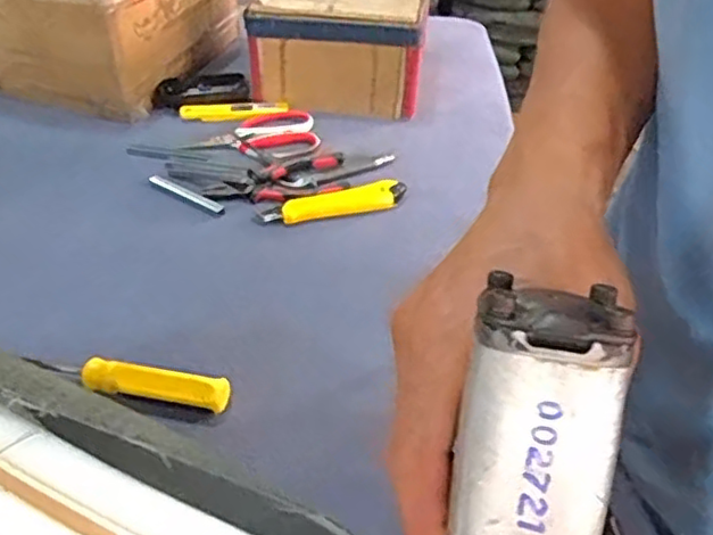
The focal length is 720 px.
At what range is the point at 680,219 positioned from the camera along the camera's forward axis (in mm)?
275

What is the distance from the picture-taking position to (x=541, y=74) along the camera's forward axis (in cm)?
31.7

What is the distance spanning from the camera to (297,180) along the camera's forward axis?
0.780m

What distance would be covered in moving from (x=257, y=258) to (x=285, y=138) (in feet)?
0.718

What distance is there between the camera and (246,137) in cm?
86.1

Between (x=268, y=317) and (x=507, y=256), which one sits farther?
(x=268, y=317)

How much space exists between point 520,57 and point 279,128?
1434mm

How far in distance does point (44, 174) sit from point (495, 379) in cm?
75.2

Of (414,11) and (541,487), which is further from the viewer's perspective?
(414,11)

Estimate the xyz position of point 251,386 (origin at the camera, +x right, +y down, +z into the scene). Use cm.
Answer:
(-8.3, 9.3, 57.4)

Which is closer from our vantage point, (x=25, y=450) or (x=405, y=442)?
(x=405, y=442)

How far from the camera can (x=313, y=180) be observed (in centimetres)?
78.1

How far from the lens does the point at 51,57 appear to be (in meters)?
0.880

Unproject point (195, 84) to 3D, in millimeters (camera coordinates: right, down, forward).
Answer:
(-215, -244, 946)

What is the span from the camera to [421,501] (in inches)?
8.97

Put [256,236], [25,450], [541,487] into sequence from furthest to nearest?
[256,236] → [25,450] → [541,487]

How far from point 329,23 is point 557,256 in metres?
0.680

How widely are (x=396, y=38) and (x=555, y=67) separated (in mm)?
550

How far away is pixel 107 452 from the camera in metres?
0.283

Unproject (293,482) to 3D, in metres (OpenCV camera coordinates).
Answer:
(-0.047, 0.158, 0.540)

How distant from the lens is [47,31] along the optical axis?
85.5 cm

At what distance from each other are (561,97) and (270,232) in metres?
0.451

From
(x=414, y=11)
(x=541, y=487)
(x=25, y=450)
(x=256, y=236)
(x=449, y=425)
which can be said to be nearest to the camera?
(x=541, y=487)
